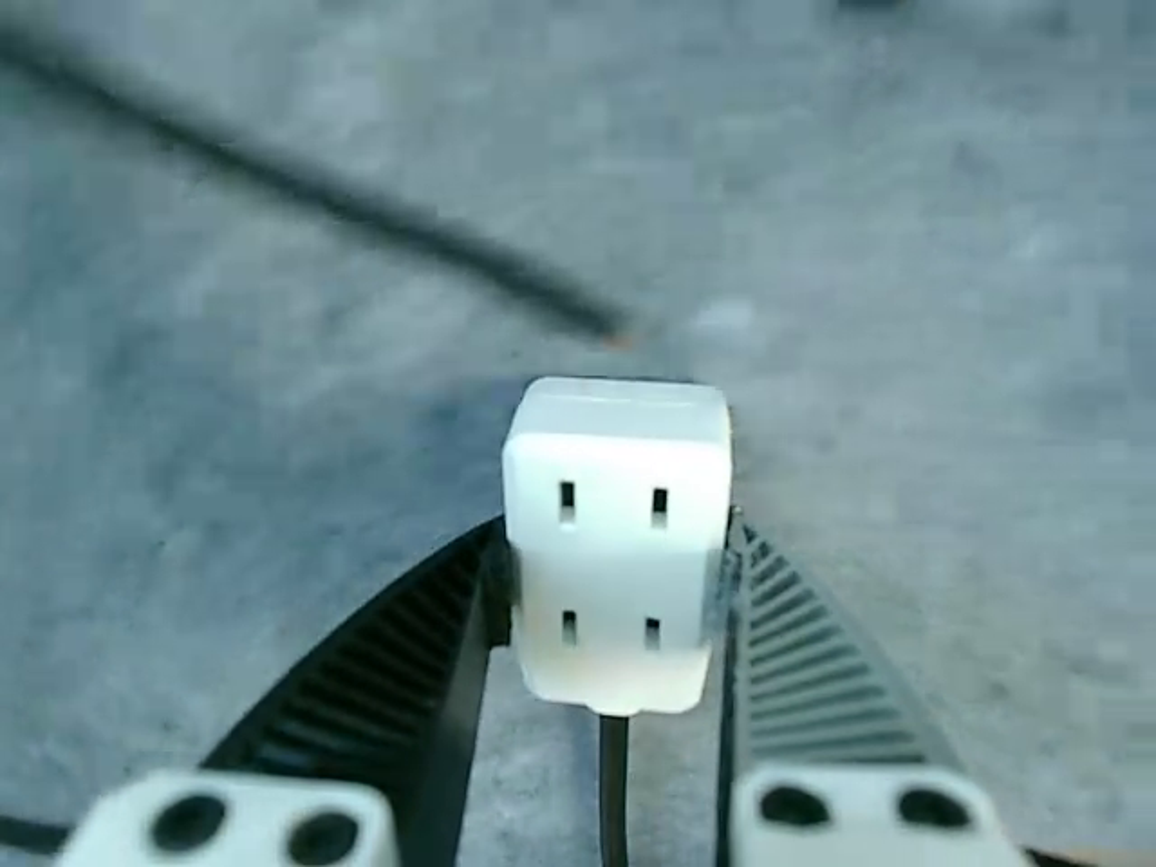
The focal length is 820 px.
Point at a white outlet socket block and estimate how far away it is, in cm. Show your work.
Location: (615, 531)
Endpoints: (512, 548), (723, 548)
Apparent size = 723 - 512 = 211 px
Real size ≈ 3.3 cm
Depth = focal length * real size / apparent size = 820 * 3.3 / 211 = 12.8 cm
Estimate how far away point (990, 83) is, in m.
0.117
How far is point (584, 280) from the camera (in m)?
0.133
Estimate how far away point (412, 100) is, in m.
0.124
